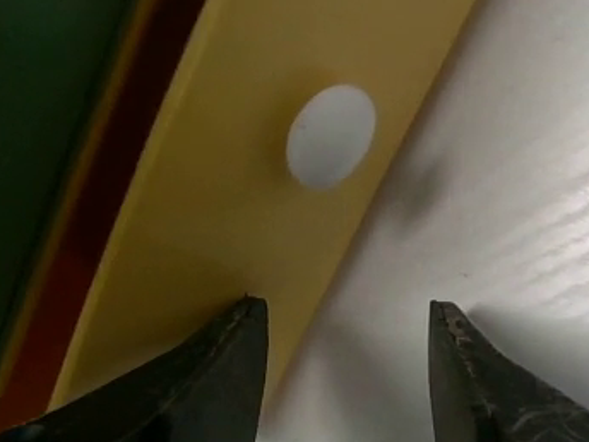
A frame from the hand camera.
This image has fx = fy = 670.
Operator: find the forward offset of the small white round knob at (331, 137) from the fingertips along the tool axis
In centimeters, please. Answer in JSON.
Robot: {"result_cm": 1.1}
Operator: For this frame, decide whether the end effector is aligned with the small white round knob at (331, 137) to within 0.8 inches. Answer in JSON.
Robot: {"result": false}
